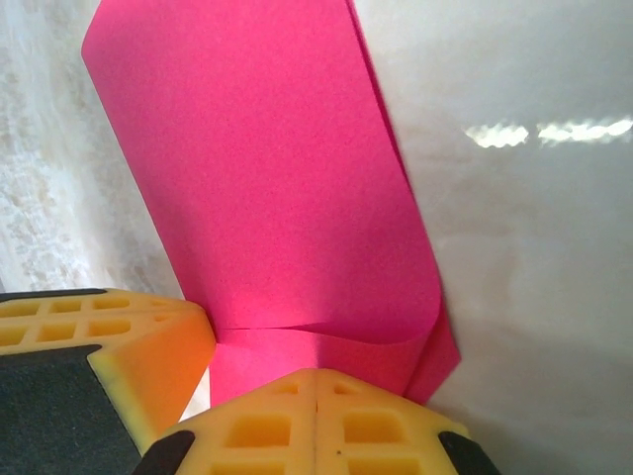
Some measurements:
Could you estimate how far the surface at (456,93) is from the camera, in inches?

2 in

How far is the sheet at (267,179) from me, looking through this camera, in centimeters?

9 cm

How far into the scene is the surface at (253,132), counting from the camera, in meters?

0.09 m

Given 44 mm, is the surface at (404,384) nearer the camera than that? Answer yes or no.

no

